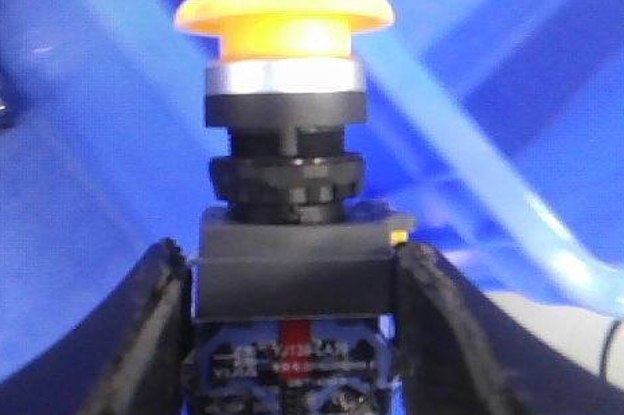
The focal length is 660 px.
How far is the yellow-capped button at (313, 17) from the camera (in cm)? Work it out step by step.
True size ≈ 3.6 cm
Edges: (176, 24), (393, 14)
Size in the image = √((393 - 176)² + (24 - 14)²) = 217 px
Distance from the camera = focal length · true size / size in the image = 660 · 3.6 / 217 = 10.9 cm
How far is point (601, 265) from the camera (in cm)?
19.5
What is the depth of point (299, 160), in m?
0.106
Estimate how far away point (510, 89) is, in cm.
39.8
